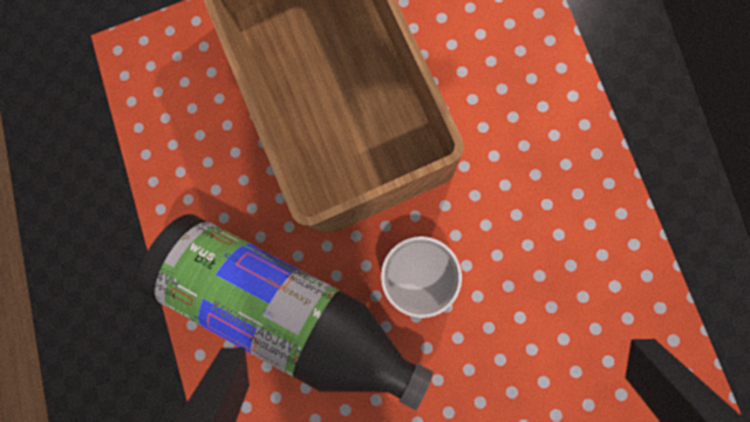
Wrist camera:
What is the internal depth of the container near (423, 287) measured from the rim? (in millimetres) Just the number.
30
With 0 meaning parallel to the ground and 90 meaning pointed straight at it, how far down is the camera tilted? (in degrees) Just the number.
81
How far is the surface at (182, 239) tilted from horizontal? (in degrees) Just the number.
33
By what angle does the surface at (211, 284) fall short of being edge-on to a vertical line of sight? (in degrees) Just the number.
87
